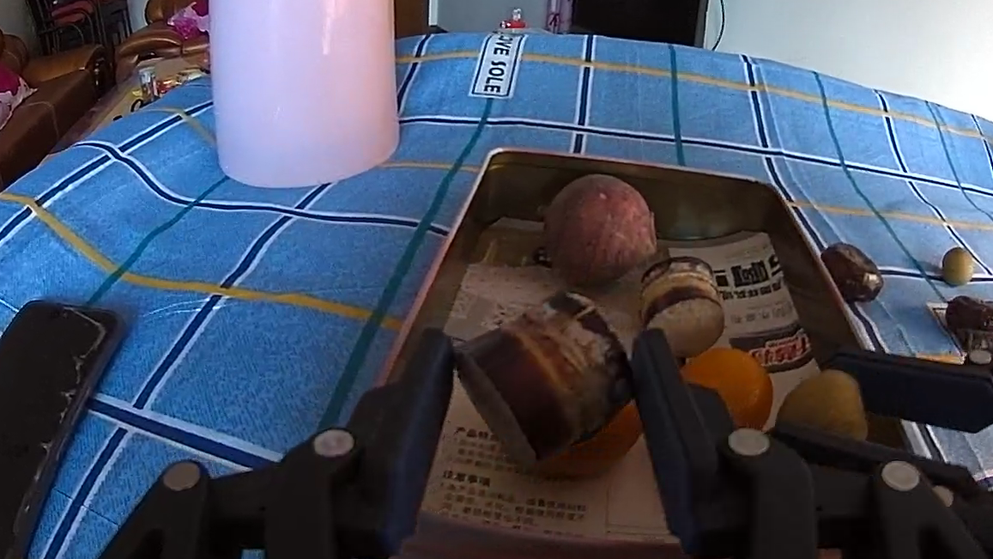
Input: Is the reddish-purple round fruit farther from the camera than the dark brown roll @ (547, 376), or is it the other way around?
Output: The reddish-purple round fruit
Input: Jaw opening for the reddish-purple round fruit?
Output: 4.9 centimeters
